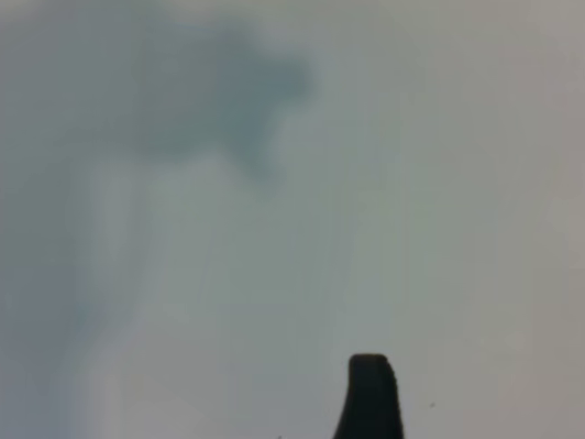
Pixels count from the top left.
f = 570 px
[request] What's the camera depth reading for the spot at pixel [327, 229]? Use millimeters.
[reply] 300 millimeters
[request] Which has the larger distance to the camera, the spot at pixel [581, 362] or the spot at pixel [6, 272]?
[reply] the spot at pixel [581, 362]
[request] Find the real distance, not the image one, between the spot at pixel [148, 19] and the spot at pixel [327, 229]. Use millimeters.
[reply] 146 millimeters
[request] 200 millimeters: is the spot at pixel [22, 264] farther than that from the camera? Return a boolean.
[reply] true
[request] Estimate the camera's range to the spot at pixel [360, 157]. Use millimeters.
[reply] 304 millimeters
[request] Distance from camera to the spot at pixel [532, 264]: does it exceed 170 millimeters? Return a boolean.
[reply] true
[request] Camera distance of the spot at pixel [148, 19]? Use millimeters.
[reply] 298 millimeters
